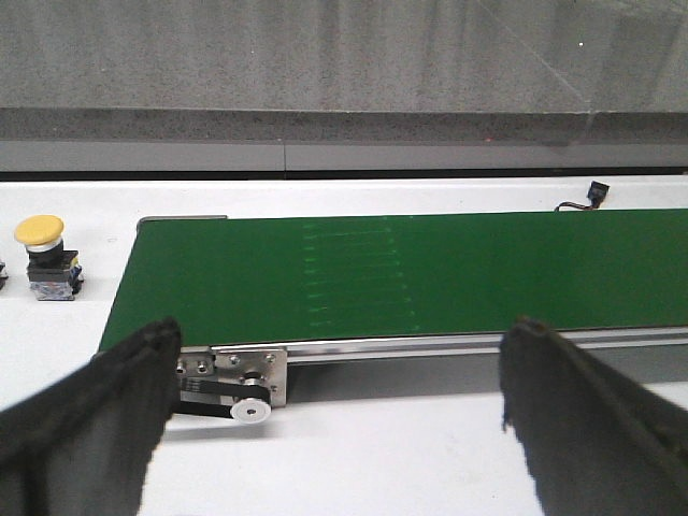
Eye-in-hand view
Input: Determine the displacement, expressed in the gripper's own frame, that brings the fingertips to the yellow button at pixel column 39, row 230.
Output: Left by 255 millimeters, then down by 83 millimeters, then forward by 333 millimeters.
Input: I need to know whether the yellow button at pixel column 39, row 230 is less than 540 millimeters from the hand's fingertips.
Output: Yes.
